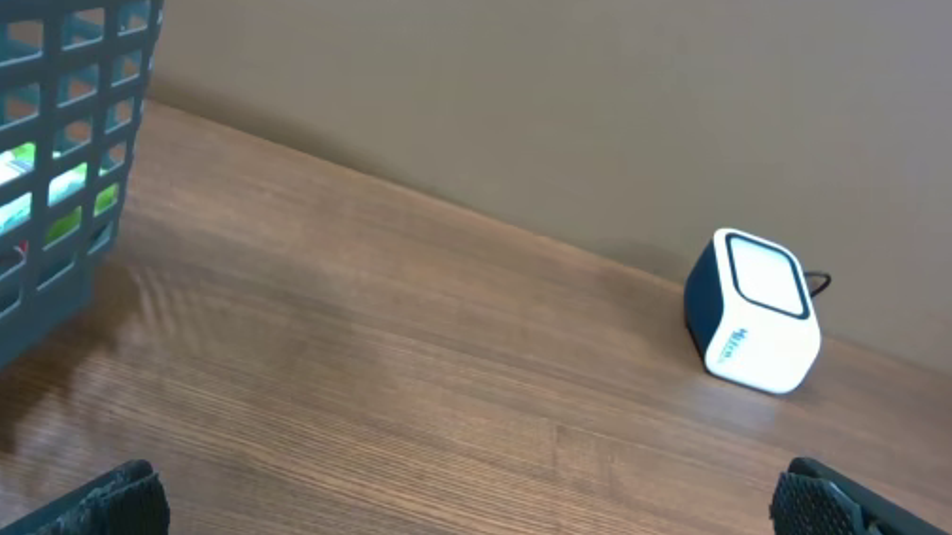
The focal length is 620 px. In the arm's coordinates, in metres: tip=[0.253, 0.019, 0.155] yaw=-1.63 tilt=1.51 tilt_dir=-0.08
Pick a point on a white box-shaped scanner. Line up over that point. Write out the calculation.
White box-shaped scanner: at (750, 318)
Going straight down, the gripper lands: below the image
Error right in the image ≈ 0.267 m
Error up in the image ≈ 0.338 m
Image right, in the arm's axes = (cos(yaw), sin(yaw)) = (cos(-1.63), sin(-1.63)) = (-0.059, -0.998)
Image up, in the arm's axes = (-sin(yaw), cos(yaw)) = (0.998, -0.059)
Move = error right · image right + error up · image up = 0.267 · (-0.059, -0.998) + 0.338 · (0.998, -0.059) = (0.322, -0.286) m
New position = tip + move = (0.253, 0.019) + (0.322, -0.286) = (0.575, -0.267) m
Distance to move = √(0.322² + (-0.286)²) = 0.431 m
Lined up already (within 0.02 m)? 0.431 ≥ 0.02, so no
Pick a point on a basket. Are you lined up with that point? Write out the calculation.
Basket: at (16, 16)
Going straight down, the gripper lands: below the image
Error right in the image ≈ -0.155 m
Error up in the image ≈ 0.140 m
Image right, in the arm's axes = (cos(yaw), sin(yaw)) = (cos(-1.63), sin(-1.63)) = (-0.059, -0.998)
Image up, in the arm's axes = (-sin(yaw), cos(yaw)) = (0.998, -0.059)
Move = error right · image right + error up · image up = -0.155 · (-0.059, -0.998) + 0.140 · (0.998, -0.059) = (0.149, 0.146) m
New position = tip + move = (0.253, 0.019) + (0.149, 0.146) = (0.402, 0.165) m
Distance to move = √(0.149² + 0.146²) = 0.209 m
Lined up (within 0.02 m)? 0.209 ≥ 0.02, so no
